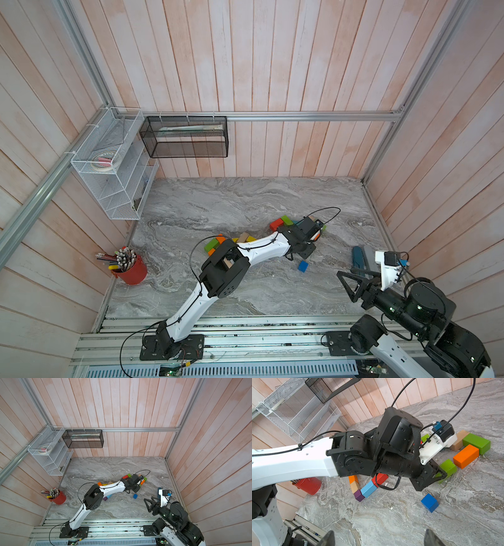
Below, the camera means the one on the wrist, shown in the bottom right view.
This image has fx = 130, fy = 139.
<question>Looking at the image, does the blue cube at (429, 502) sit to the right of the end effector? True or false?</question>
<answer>true</answer>
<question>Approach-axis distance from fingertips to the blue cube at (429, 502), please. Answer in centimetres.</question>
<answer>approx. 19.6 cm</answer>
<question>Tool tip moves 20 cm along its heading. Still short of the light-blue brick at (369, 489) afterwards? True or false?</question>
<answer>true</answer>
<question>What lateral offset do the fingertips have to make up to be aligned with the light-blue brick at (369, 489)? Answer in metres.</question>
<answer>0.046 m to the left</answer>
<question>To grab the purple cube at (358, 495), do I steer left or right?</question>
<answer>left</answer>
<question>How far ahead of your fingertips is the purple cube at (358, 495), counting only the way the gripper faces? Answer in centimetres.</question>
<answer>approx. 32.2 cm</answer>
